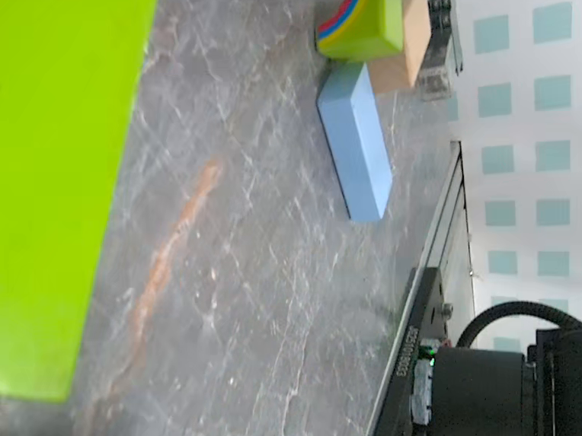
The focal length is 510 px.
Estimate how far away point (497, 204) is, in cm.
56.0
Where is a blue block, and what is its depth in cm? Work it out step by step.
Position in the image: (347, 100)
Edges: (338, 67), (374, 220)
Size in pixels = sqrt((374 - 338)**2 + (220 - 67)**2) = 157 px
Physical size ~ 6.7 cm
Depth = focal length * physical size / size in pixels = 510 * 6.7 / 157 = 21.8 cm
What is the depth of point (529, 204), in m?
0.55
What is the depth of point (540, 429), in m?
0.27
